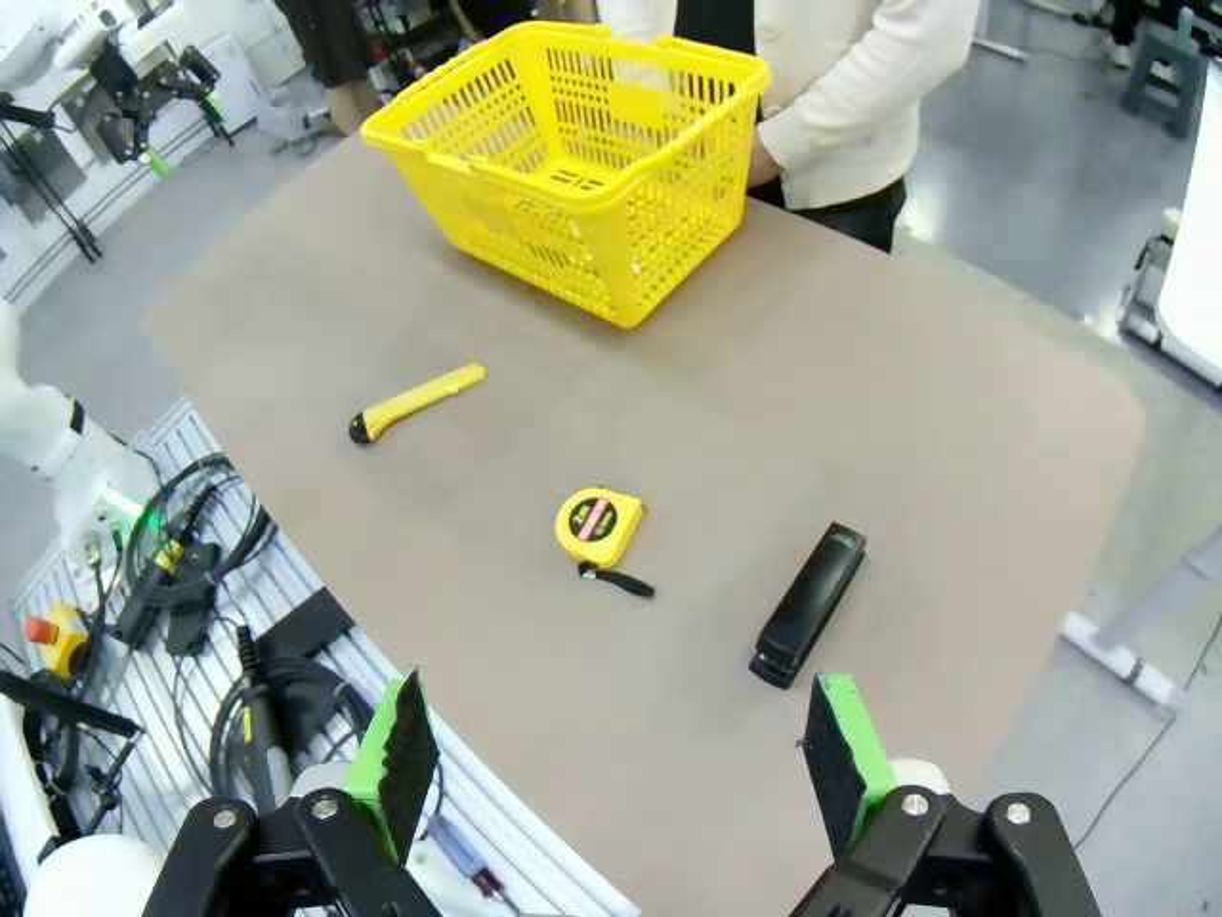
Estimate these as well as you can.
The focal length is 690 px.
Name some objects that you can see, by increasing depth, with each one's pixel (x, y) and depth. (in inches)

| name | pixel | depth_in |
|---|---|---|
| black stapler | [802, 614] | 17.3 |
| yellow tape measure | [594, 526] | 20.8 |
| yellow utility knife | [375, 421] | 25.2 |
| yellow plastic basket | [594, 169] | 30.9 |

